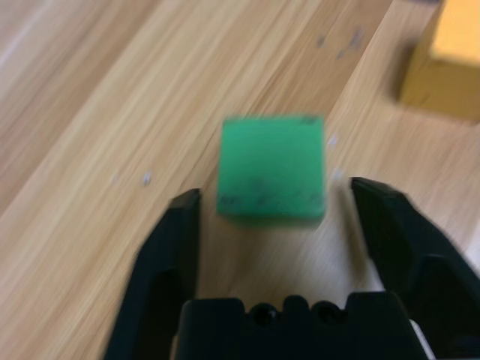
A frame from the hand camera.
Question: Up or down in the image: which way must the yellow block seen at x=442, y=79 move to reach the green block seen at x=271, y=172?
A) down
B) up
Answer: A)

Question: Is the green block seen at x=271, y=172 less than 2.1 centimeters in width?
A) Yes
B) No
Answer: B)

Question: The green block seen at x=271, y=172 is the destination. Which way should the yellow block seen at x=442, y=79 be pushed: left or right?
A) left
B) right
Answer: A)

